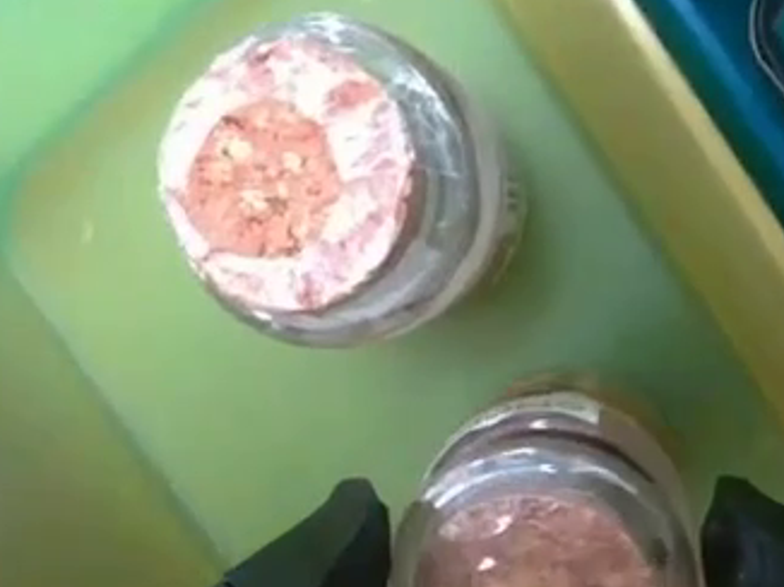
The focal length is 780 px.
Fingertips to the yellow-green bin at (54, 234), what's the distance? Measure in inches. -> Estimated at 4.9 in.
